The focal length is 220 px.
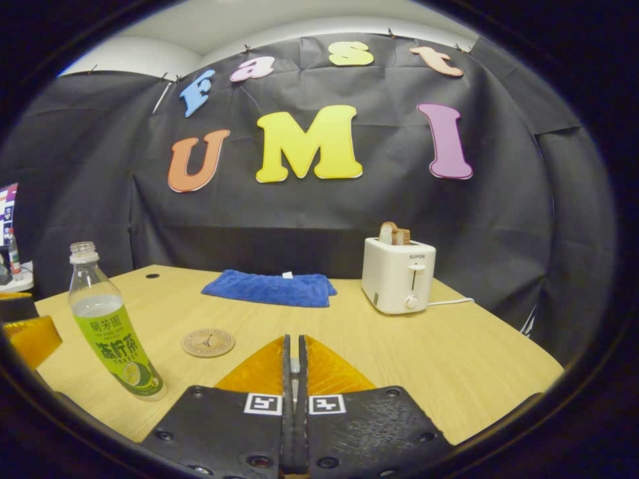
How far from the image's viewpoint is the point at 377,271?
0.471 m

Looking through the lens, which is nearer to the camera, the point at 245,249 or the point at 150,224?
the point at 245,249

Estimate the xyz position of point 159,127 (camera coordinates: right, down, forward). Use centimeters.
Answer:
(-85.5, -72.7, 75.2)

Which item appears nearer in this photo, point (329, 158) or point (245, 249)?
point (329, 158)

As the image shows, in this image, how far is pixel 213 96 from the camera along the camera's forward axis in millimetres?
712

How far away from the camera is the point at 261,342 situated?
0.308 metres

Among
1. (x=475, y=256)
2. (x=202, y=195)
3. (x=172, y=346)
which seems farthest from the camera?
(x=202, y=195)

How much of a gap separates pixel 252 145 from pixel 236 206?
0.272 m

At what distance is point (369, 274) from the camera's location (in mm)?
535

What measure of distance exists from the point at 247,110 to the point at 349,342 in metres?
0.953

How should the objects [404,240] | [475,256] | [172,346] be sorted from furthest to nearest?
[475,256] > [404,240] > [172,346]

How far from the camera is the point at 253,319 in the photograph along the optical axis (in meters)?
0.389

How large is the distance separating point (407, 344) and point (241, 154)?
0.820m

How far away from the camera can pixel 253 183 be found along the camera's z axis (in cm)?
69.5

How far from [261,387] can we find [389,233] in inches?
19.34

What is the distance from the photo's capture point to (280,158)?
2.218 feet

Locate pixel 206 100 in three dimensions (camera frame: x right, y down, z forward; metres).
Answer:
(-0.537, -0.808, 0.720)

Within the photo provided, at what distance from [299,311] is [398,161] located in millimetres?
556

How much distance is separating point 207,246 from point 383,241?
0.627 metres

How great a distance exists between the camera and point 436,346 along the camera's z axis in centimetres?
27.6

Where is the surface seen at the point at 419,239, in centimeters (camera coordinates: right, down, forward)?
(31.7, -0.1, 61.8)

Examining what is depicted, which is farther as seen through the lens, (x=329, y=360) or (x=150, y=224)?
(x=150, y=224)

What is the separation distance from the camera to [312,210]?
665 millimetres
